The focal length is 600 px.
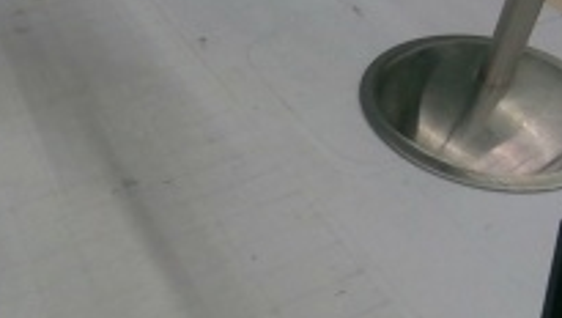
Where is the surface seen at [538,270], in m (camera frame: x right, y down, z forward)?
(0.119, 0.053, 0.296)

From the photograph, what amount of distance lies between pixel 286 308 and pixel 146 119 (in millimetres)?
156

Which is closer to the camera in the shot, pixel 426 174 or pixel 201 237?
pixel 201 237

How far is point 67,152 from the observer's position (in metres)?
0.336

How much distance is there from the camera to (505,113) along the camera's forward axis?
0.370 metres

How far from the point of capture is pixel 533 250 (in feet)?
1.000

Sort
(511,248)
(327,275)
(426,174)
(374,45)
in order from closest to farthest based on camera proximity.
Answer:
(327,275) → (511,248) → (426,174) → (374,45)

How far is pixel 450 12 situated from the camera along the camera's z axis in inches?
18.44

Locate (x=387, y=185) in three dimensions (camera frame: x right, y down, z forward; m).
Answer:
(0.056, 0.015, 0.331)

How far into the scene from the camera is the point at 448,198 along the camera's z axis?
32.7 centimetres

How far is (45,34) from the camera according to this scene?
42.6 centimetres

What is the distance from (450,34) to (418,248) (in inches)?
7.87

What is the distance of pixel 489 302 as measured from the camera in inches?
11.03

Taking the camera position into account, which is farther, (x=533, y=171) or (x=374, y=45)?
(x=374, y=45)

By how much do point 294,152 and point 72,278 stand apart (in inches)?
5.65

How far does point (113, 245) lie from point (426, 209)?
0.161 m

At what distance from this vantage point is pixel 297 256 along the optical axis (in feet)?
0.957

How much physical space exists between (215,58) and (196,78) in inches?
0.97

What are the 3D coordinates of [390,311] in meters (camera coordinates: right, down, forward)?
(0.048, 0.069, 0.273)

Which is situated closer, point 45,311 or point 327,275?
point 45,311

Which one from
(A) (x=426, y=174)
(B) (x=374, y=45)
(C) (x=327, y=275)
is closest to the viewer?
(C) (x=327, y=275)

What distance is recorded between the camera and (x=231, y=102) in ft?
1.240

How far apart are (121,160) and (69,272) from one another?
0.267ft
